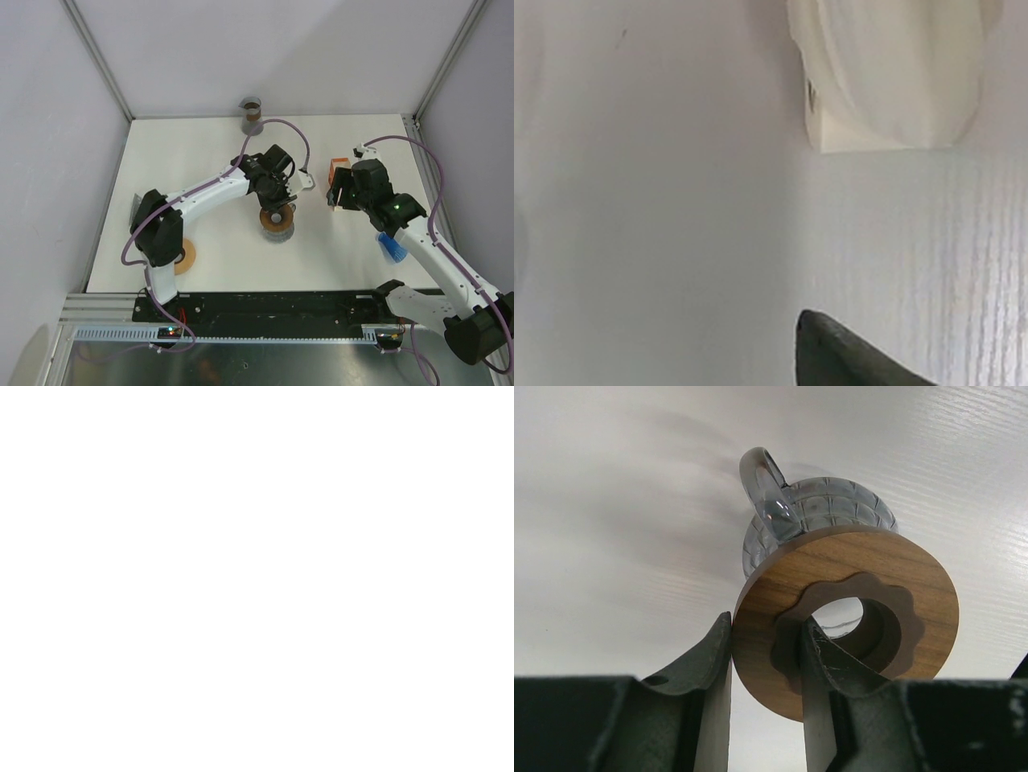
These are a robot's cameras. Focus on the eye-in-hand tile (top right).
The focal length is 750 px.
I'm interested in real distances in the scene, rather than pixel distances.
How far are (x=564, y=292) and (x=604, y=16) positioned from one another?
0.418 ft

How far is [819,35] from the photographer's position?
0.253 metres

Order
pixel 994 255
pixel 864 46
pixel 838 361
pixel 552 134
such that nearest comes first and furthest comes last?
pixel 838 361
pixel 864 46
pixel 994 255
pixel 552 134

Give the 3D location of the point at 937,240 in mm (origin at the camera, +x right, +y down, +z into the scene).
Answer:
(67, 20, 318)

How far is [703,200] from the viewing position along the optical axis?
32.9 centimetres

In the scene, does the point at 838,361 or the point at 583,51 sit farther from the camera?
the point at 583,51

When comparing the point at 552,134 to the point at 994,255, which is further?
the point at 552,134

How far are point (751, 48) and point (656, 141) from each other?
5.8cm

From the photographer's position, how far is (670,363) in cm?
32.8

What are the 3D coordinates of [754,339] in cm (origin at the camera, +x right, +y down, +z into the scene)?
(-0.8, 6.4, 32.5)

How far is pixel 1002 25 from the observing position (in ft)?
1.052

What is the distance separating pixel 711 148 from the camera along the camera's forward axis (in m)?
0.329

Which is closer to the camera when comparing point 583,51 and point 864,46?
point 864,46

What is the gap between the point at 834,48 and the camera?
0.854 feet

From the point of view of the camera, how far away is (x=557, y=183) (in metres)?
0.336

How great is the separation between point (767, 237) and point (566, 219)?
9.3cm

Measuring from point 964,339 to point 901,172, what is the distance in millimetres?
73

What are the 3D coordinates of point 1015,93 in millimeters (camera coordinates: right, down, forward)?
(96, -39, 318)

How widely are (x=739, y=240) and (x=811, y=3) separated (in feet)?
0.396

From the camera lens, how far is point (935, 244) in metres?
0.319

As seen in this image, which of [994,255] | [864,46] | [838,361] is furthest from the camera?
[994,255]

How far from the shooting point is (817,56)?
0.260 m

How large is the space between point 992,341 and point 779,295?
0.288 feet
